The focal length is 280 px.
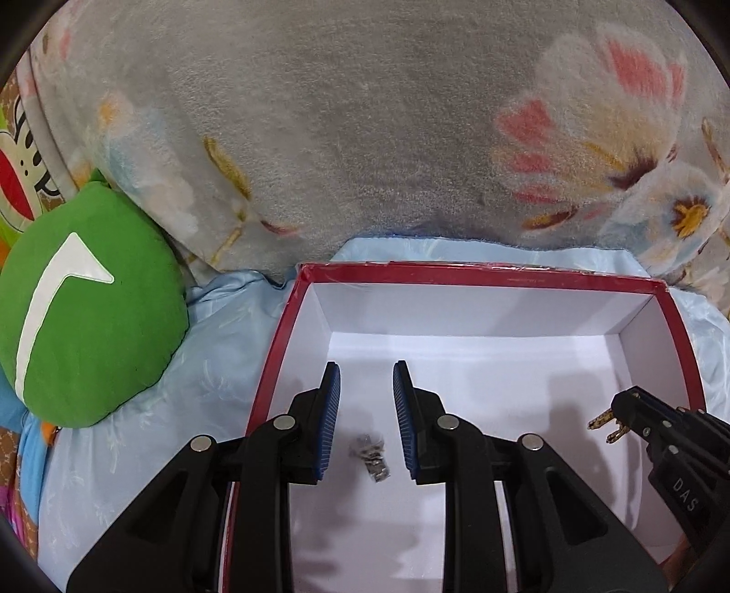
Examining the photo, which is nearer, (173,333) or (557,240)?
(557,240)

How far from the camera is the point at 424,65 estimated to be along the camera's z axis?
128mm

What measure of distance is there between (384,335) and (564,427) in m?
0.19

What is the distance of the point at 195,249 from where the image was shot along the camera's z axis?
28.8 cm

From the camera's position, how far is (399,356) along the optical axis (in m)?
0.24

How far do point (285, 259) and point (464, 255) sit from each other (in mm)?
189

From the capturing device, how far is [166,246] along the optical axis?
0.919 ft

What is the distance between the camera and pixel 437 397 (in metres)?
0.09

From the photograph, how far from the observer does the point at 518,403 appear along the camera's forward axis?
0.647 feet

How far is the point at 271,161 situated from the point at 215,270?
19.0 centimetres

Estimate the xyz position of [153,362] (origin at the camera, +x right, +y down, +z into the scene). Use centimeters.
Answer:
(-24.2, 7.6, 24.8)

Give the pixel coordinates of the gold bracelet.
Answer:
(607,422)

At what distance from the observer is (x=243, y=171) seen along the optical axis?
0.21 m

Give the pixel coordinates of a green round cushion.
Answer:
[87,315]

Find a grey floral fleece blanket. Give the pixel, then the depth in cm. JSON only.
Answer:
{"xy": [365, 114], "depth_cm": 16.6}

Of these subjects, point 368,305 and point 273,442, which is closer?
point 273,442

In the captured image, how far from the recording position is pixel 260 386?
5.72 inches

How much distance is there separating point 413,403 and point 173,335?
12.06 inches

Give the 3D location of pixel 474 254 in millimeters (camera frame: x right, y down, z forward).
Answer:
(103, -39, 248)

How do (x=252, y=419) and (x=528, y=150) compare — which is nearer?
(x=252, y=419)
